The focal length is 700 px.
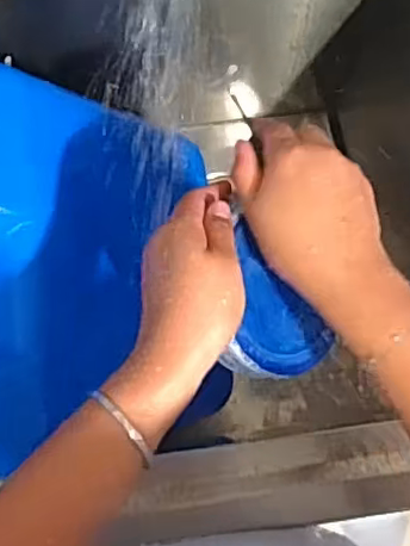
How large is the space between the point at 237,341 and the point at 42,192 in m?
0.208

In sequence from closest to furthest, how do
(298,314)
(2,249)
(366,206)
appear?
(366,206) → (298,314) → (2,249)

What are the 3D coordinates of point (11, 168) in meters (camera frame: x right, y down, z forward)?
(-0.152, -0.083, 0.539)

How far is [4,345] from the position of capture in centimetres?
53.1

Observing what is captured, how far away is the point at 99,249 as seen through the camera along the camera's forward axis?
59.0 cm

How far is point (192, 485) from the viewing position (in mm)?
683

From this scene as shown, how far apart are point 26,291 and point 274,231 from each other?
0.213 meters

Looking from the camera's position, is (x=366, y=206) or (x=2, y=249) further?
(x=2, y=249)

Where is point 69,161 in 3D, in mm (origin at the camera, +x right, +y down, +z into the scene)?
(-112, -93, 567)

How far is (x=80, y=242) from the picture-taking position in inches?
22.66

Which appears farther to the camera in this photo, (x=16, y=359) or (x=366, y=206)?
(x=16, y=359)

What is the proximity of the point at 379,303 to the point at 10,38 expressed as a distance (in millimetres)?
496

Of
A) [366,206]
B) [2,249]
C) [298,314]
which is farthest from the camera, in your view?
[2,249]

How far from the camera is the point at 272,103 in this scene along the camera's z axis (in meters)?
1.001

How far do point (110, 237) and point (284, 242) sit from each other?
0.214 m

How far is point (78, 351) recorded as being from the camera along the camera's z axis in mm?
563

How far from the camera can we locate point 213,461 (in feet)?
2.357

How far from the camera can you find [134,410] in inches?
15.16

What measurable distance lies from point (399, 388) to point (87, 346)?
0.263m

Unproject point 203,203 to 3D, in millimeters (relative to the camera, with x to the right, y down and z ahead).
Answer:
(-2, -46, 449)

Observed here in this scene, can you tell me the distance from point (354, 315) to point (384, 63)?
1.424ft

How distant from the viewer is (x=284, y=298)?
0.480 metres
